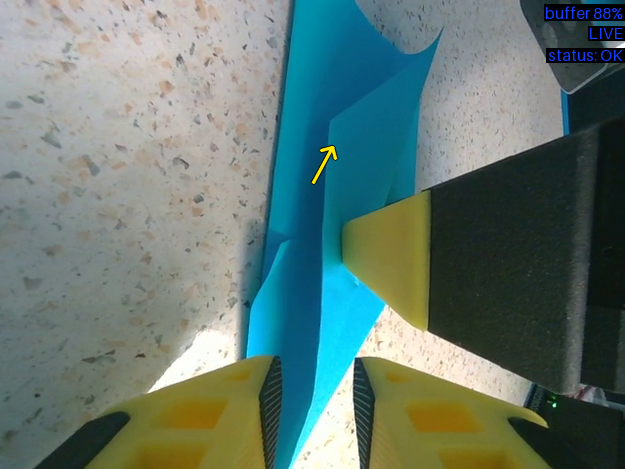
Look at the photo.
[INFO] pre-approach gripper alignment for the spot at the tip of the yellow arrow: right by 0 cm; up by 4 cm
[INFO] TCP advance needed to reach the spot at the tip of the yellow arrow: 7 cm
